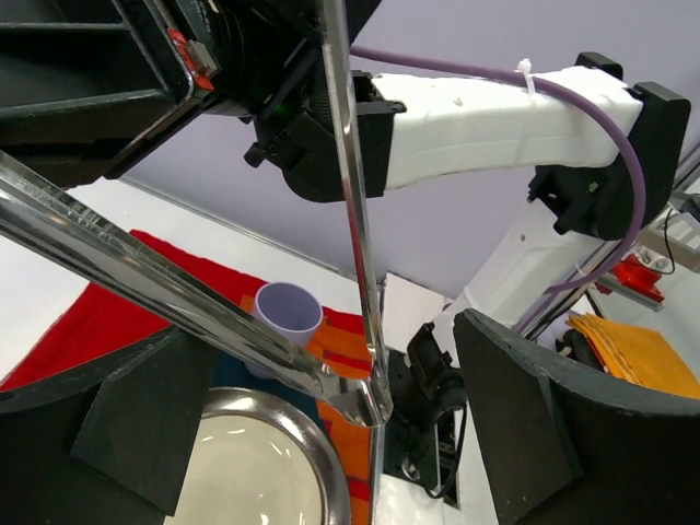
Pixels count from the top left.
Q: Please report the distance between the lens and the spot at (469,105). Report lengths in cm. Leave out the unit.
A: 26.1
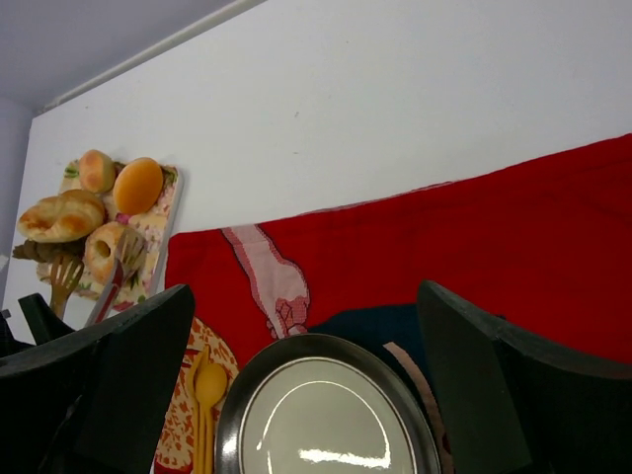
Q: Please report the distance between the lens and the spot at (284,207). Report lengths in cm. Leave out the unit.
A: 44.6
